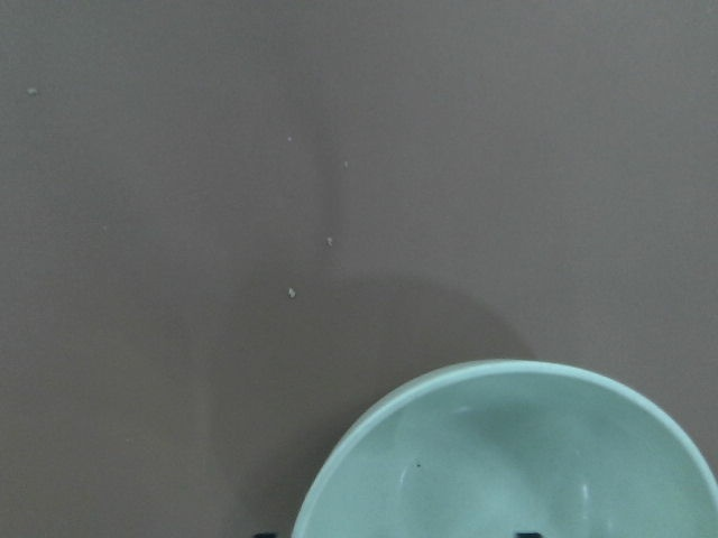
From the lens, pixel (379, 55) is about 19 cm away.
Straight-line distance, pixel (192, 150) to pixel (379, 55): 8 cm.
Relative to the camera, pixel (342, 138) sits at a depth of 20 cm.
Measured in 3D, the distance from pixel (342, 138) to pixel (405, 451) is 12 cm.
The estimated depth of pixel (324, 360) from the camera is 20 cm.
